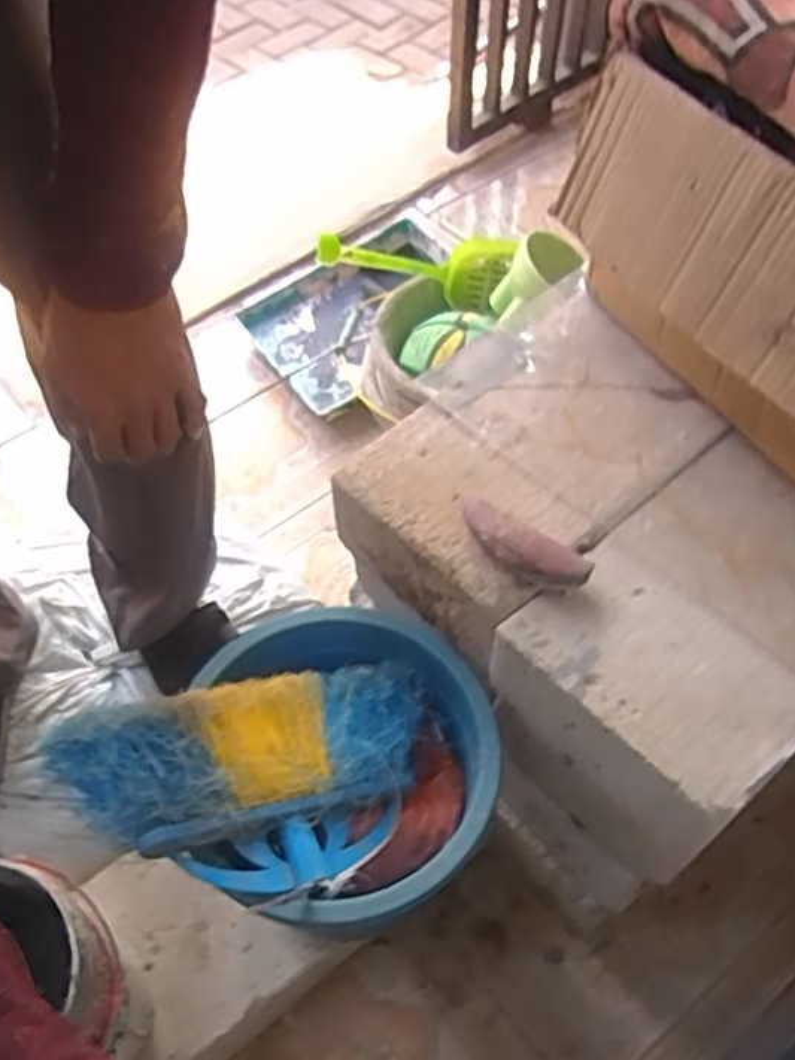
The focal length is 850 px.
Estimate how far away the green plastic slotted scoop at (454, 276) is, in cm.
107.1
